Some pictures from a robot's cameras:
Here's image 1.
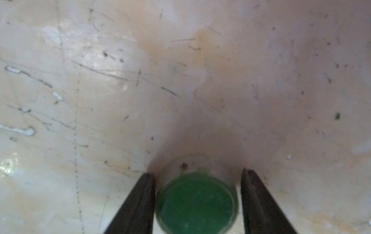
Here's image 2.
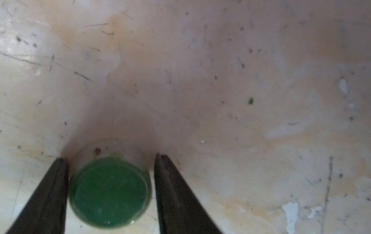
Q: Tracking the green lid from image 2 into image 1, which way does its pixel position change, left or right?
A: right
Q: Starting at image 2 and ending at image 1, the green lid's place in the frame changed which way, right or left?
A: right
